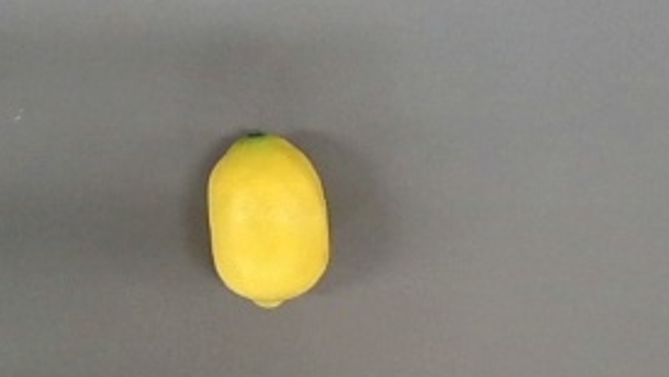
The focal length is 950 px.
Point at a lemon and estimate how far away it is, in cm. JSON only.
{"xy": [266, 193], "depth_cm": 46.6}
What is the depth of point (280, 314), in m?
0.534
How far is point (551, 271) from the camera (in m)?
0.532
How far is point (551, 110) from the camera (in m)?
0.512
